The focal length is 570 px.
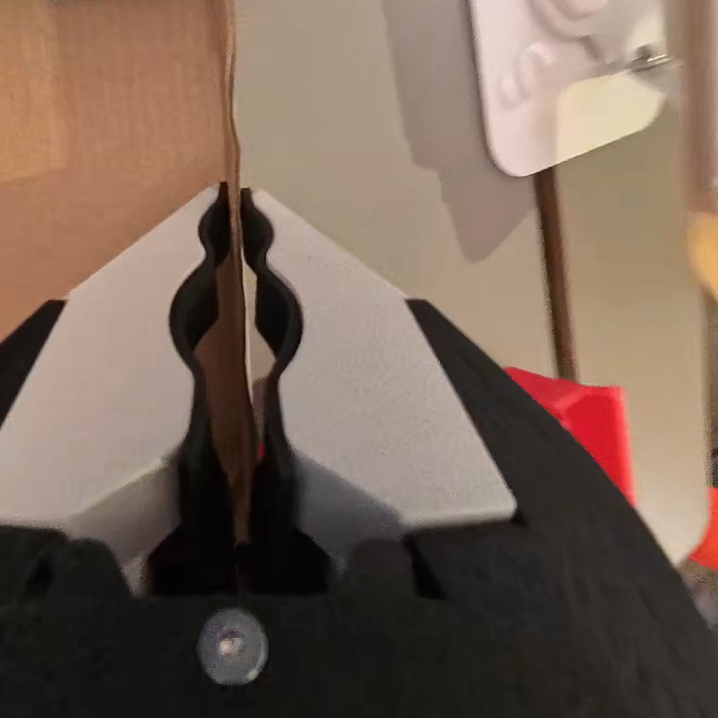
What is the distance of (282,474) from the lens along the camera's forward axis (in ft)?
0.250

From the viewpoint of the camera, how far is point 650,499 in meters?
0.561

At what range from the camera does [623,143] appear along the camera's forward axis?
41.3 cm

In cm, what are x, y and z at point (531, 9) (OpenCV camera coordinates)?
(9.7, -20.3, 32.2)

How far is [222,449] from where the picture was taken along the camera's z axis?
165 mm

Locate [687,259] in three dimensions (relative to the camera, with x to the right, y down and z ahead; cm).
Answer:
(24.7, -8.7, 50.0)

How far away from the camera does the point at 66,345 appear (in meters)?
0.080

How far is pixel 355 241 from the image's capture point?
0.300 meters

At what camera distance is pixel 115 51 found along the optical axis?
0.122 meters

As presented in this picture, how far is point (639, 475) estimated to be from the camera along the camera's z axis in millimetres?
541

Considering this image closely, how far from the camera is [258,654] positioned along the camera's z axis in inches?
2.19
